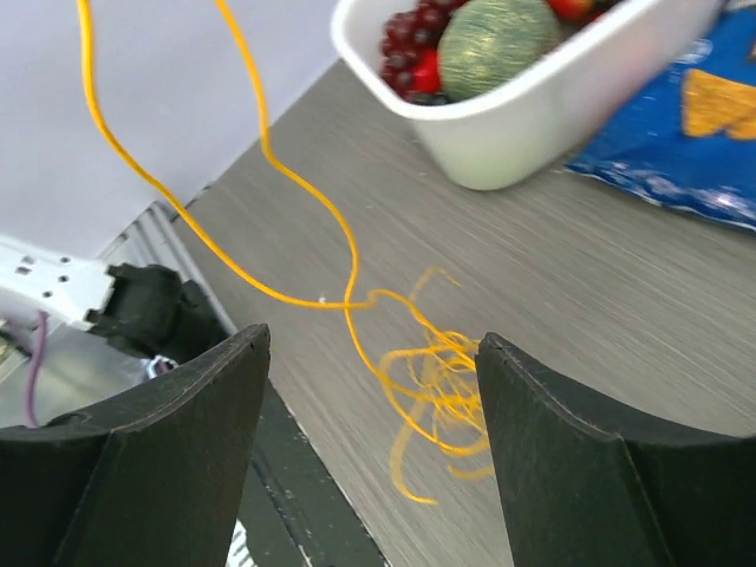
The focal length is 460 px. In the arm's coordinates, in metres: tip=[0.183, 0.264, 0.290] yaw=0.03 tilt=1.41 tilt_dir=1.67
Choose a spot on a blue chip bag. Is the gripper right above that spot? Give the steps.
Blue chip bag: pixel (678, 147)
Going straight down, the gripper lands at: (518, 462)
Gap right in the picture ≈ 0.178 m
Gap up in the picture ≈ 0.244 m
Picture right, in the arm's axes = (cos(yaw), sin(yaw)) = (cos(0.03), sin(0.03)) = (1.000, 0.030)
Picture up, in the arm's axes = (-sin(yaw), cos(yaw)) = (-0.030, 1.000)
Move = gap right × picture right + gap up × picture up = 0.178 × (1.000, 0.030) + 0.244 × (-0.030, 1.000) = (0.171, 0.249) m
Goal = tip + move = (0.183, 0.264) + (0.171, 0.249) = (0.354, 0.513) m
Length of the move = √(0.171² + 0.249²) = 0.302 m
Lined up (within 0.02 m)? 0.302 ≥ 0.02, so no
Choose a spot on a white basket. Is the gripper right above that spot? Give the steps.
White basket: pixel (494, 138)
Going straight down, the gripper lands at: (518, 462)
Gap right in the picture ≈ 0.032 m (as if seen from straight overhead; perspective puts the point's pixel left of the landing spot)
Gap up in the picture ≈ 0.247 m
Picture right, in the arm's axes = (cos(yaw), sin(yaw)) = (cos(0.03), sin(0.03)) = (1.000, 0.030)
Picture up, in the arm's axes = (-sin(yaw), cos(yaw)) = (-0.030, 1.000)
Move = gap right × picture right + gap up × picture up = 0.032 × (1.000, 0.030) + 0.247 × (-0.030, 1.000) = (0.025, 0.248) m
Goal = tip + move = (0.183, 0.264) + (0.025, 0.248) = (0.208, 0.512) m
Length of the move = √(0.025² + 0.248²) = 0.249 m
Lined up (within 0.02 m)? 0.249 ≥ 0.02, so no
